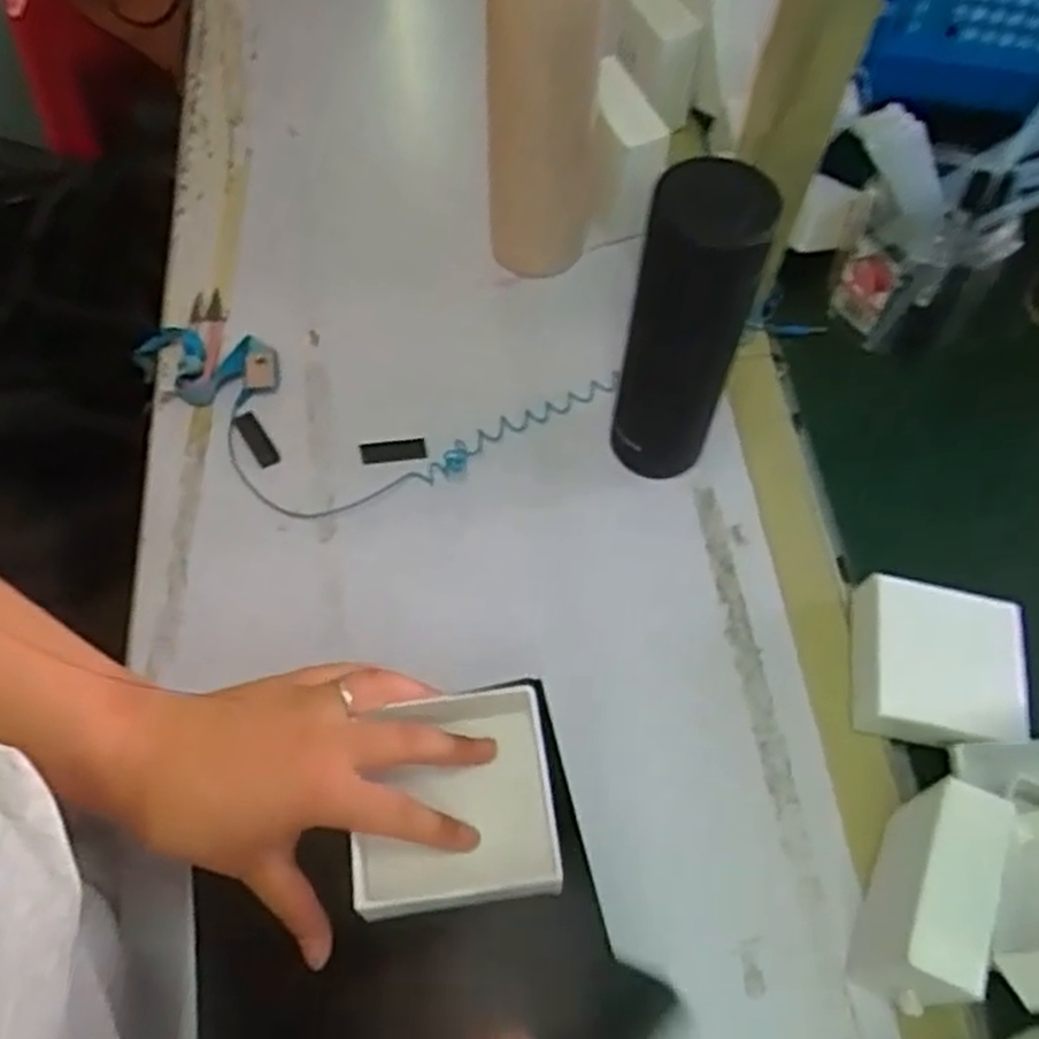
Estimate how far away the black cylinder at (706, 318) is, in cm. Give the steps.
Edge pixels: (729, 158), (635, 474)
Real span ≈ 19.1 cm
Span in pixels = sqrt((729 - 635)^2 + (474 - 158)^2) = 330 px
Focal length ≈ 920 px
Depth = focal length * real span / span in pixels = 920 * 19.1 / 330 = 53.2 cm
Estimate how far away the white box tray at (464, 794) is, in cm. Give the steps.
Edge pixels: (455, 693), (455, 908)
Real span ≈ 9.9 cm
Span in pixels = 908 - 693 = 215 px
Depth = focal length * real span / span in pixels = 920 * 9.9 / 215 = 42.4 cm
